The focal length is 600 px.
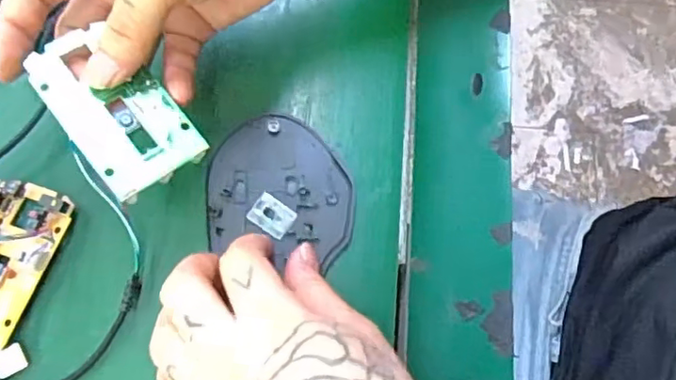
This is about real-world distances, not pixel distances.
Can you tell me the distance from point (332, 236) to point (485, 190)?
8.1 cm

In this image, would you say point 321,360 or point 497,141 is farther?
point 497,141

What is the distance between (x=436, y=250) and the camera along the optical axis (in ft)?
0.96

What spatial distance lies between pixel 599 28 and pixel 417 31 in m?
1.01

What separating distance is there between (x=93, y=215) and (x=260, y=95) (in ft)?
0.35

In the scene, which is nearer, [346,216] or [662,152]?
[346,216]

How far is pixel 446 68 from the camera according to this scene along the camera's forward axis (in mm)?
328

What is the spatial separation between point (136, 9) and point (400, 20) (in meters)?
0.16

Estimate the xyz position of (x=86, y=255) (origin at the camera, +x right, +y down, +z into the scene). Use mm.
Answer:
(-125, 33, 297)

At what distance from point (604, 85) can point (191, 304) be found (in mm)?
1133

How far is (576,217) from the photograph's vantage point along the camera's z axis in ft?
1.48

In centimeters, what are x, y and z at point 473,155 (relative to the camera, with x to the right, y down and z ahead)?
(7.0, -1.8, 31.0)

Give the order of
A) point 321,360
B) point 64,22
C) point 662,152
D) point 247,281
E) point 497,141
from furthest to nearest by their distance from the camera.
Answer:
point 662,152 → point 497,141 → point 64,22 → point 247,281 → point 321,360

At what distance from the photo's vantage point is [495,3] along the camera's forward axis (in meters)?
0.33

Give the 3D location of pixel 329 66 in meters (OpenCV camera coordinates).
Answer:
(-0.005, -0.070, 0.340)

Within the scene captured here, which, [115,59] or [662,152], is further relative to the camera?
[662,152]

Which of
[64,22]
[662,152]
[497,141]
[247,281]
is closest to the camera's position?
[247,281]

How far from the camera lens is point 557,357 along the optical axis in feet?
1.22

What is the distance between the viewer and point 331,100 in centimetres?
32.6

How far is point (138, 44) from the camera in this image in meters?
0.25

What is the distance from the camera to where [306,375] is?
0.21 m

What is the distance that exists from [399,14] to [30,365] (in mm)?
266

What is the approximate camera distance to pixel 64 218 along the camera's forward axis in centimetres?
29.5
